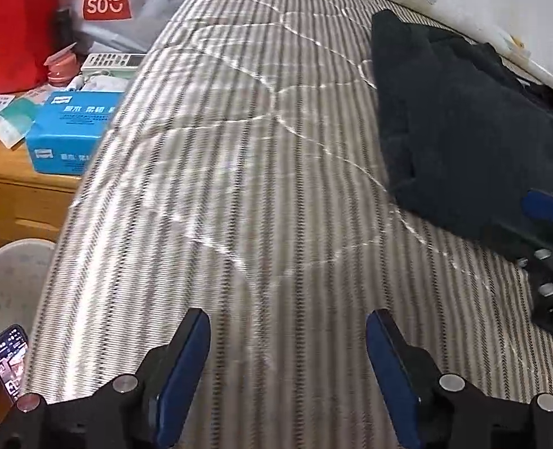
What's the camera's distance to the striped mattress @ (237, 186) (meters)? 0.18 m.
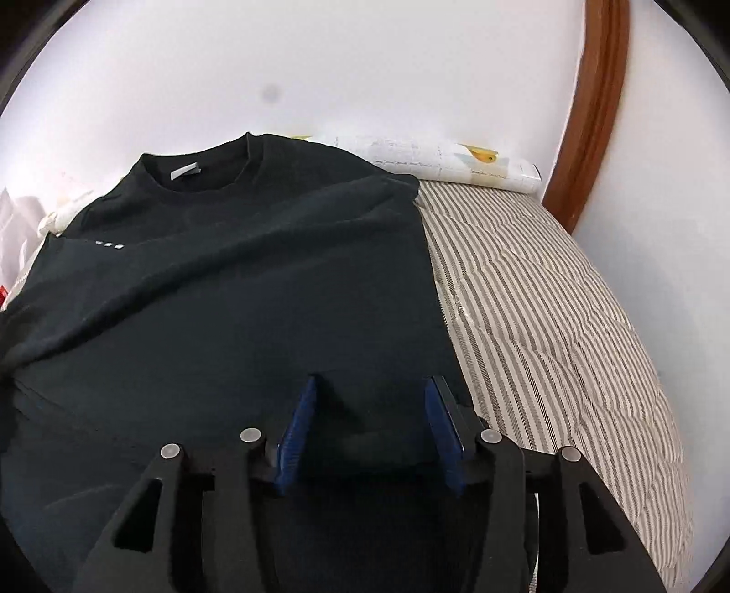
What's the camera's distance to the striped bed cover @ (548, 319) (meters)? 0.19 m.
